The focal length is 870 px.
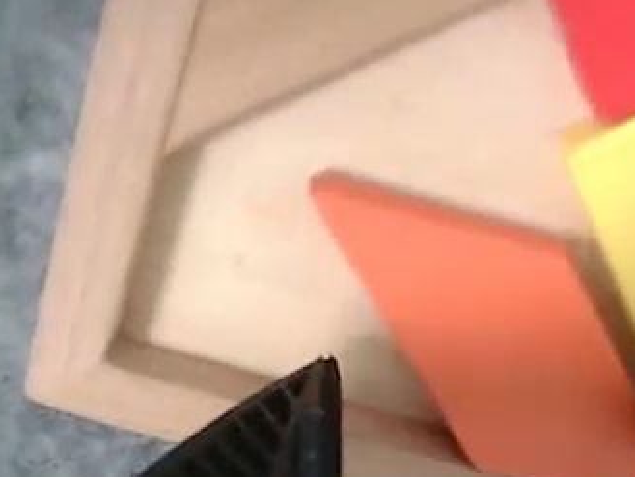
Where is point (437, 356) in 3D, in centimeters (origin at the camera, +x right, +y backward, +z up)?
(1.6, -11.7, -1.6)

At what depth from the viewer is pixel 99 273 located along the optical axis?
0.12 meters

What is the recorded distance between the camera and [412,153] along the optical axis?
0.364 ft

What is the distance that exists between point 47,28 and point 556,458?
0.09 metres

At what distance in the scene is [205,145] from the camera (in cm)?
11.2

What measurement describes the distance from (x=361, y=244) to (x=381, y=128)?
0.01 meters

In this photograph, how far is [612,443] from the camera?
0.12m

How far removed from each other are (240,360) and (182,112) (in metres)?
0.04

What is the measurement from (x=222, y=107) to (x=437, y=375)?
0.04 meters

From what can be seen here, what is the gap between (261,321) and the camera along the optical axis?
121mm

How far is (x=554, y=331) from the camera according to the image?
0.12m

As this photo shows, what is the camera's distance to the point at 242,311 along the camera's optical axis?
12.0 centimetres

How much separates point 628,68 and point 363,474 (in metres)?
0.07

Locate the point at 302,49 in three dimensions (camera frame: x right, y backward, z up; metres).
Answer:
(-0.002, -0.106, 0.023)

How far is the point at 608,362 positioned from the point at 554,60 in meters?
0.04

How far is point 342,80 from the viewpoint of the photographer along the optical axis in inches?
4.24

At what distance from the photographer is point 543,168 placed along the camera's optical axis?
0.363 feet

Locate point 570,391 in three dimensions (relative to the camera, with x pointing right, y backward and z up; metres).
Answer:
(0.034, -0.118, -0.021)
